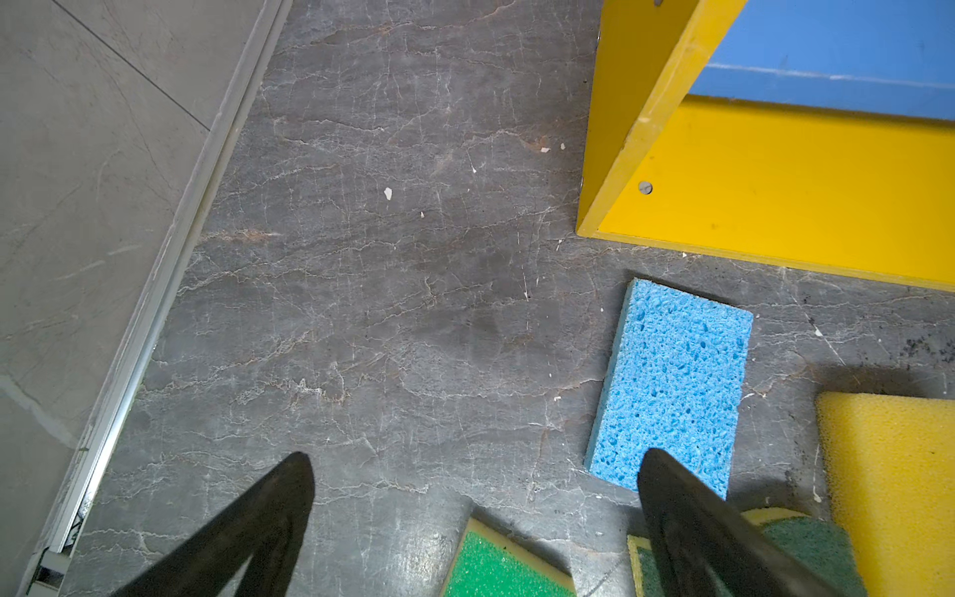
Which way, right or left, would the light blue sponge at x=671, y=392 travel in the picture if someone kicked it straight at the bright green sponge at x=495, y=568? Answer: left
Shove the light blue sponge at x=671, y=392 toward the bright green sponge at x=495, y=568: does it go left or right in this picture? Answer: left
